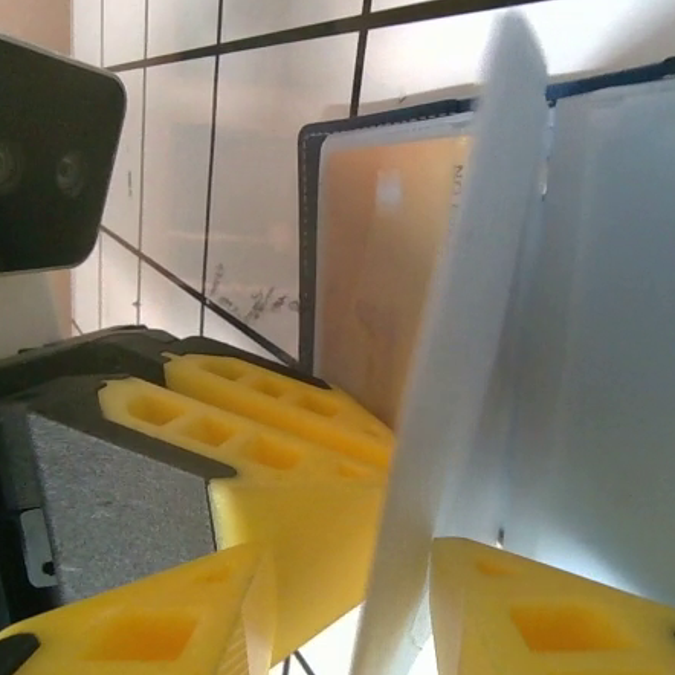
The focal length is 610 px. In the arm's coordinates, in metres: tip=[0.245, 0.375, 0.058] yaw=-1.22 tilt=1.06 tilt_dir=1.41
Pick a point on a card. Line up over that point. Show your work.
Card: pixel (377, 268)
Going straight down, the gripper lands at: (402, 557)
Offset right in the picture: about -0.044 m
Offset up in the picture: about 0.052 m
Picture right, in the arm's axes = (cos(yaw), sin(yaw)) = (cos(-1.22), sin(-1.22)) = (0.344, -0.939)
Picture up, in the arm's axes = (-sin(yaw), cos(yaw)) = (0.939, 0.344)
Move = offset right * picture right + offset up * picture up = -0.044 * (0.344, -0.939) + 0.052 * (0.939, 0.344) = (0.034, 0.059) m
Goal = tip + move = (0.245, 0.375) + (0.034, 0.059) = (0.279, 0.434) m
Length of the move = sqrt(0.034^2 + 0.059^2) = 0.068 m
Already lined up (within 0.02 m)? 0.068 >= 0.02, so no
